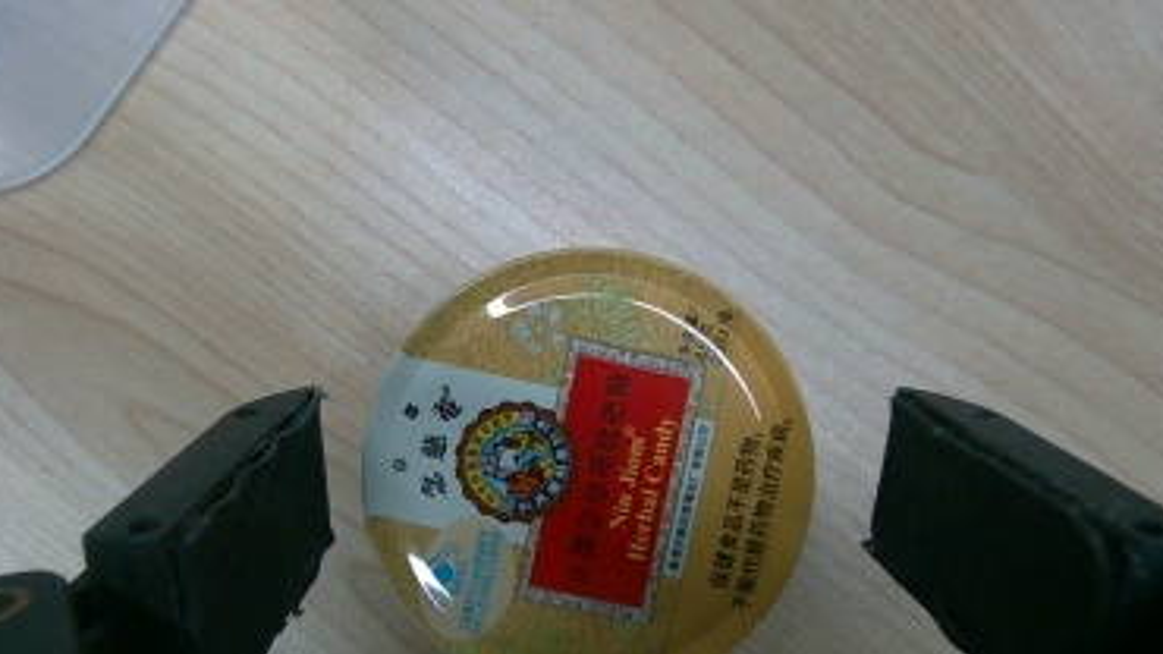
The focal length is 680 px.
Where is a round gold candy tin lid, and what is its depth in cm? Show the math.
Pixel: (586, 448)
Opposite edges: (456, 295), (724, 652)
Size in the image = sqrt((724 - 456)^2 + (652 - 295)^2) = 446 px
Physical size ≈ 6.8 cm
Distance = focal length * physical size / size in the image = 680 * 6.8 / 446 = 10.4 cm
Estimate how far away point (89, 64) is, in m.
0.122
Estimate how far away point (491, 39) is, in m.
0.125
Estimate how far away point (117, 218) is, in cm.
12.3
